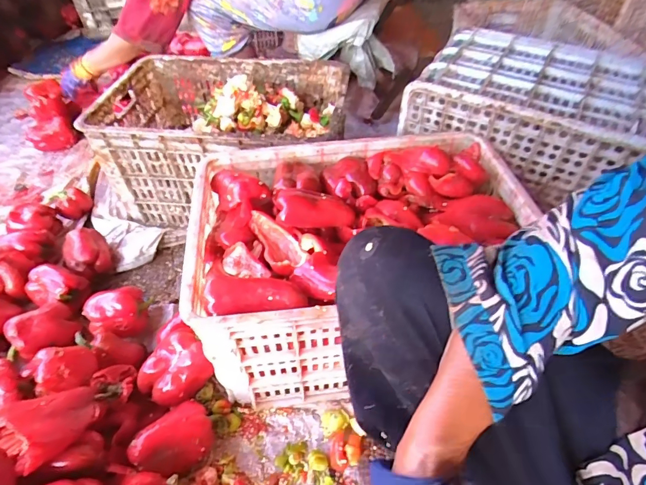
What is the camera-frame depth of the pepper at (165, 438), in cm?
59.8
